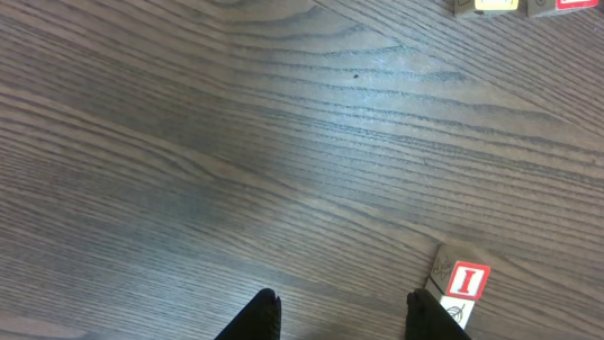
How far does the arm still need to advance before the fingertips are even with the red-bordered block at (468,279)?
5.8 in
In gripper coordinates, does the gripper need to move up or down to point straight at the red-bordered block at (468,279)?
down
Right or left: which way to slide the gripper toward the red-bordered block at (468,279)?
right
